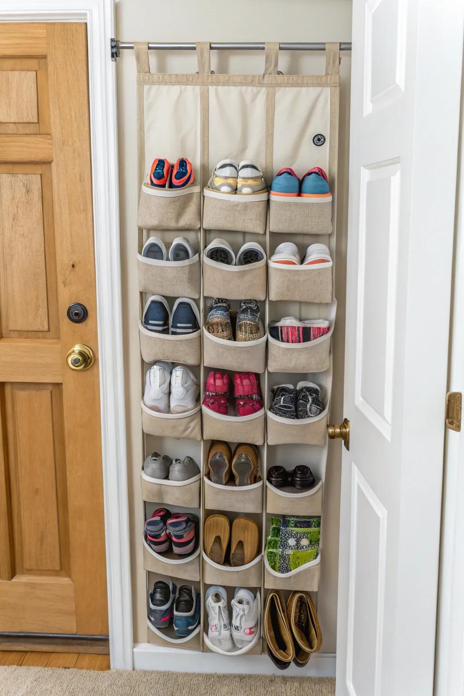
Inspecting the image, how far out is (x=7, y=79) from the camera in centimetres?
175

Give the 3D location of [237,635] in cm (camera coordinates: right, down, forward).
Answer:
(2, 90, 183)

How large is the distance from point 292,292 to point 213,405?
0.41 metres

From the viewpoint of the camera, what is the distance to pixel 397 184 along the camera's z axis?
0.95m

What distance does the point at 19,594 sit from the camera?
202 cm

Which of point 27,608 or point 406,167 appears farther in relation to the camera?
point 27,608

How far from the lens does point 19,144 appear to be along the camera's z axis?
5.81 ft

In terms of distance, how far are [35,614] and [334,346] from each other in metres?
1.38

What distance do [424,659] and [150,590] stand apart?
1.20 m

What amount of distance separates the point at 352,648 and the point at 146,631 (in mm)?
931

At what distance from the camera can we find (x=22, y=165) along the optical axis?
5.90 feet

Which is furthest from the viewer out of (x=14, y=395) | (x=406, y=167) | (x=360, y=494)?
(x=14, y=395)

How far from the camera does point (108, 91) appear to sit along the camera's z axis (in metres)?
1.69

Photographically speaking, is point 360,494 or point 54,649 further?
point 54,649

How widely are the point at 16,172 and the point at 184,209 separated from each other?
0.56 m

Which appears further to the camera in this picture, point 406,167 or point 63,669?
point 63,669

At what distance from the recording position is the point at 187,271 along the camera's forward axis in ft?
5.50

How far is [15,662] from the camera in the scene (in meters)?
1.97

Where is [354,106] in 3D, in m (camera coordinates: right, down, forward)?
(0.26, -0.51, 1.24)

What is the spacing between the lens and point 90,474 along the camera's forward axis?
1930 millimetres

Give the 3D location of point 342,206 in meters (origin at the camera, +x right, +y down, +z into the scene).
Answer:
(0.33, -0.42, 1.74)

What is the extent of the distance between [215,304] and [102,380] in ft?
1.48

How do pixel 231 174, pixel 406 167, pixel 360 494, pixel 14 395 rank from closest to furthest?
pixel 406 167 → pixel 360 494 → pixel 231 174 → pixel 14 395
